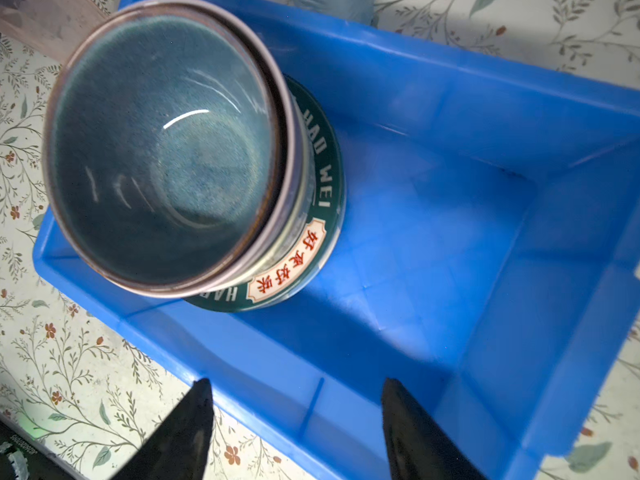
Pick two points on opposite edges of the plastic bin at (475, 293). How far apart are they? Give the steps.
Actual size ≈ 23.7 cm
Edge pixels: (278, 448), (419, 40)
Size in the image = √((419 − 278)² + (448 − 40)²) = 432 px
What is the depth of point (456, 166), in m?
0.231
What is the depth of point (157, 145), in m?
0.205
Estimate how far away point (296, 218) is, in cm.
17.1
